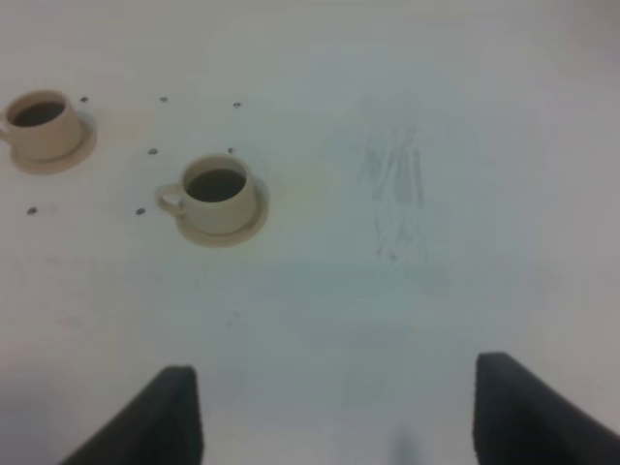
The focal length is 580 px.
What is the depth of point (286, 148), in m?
0.521
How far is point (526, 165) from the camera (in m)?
0.495
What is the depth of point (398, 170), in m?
0.497
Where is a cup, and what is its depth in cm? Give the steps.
Location: (42, 123)
Edge pixels: (23, 95), (53, 159)
Apparent span = sqrt((53 - 23)^2 + (159 - 95)^2) = 71 px
True span: about 6.3 cm
Distance from the camera = focal length * true span / apparent span = 580 * 6.3 / 71 = 51.5 cm
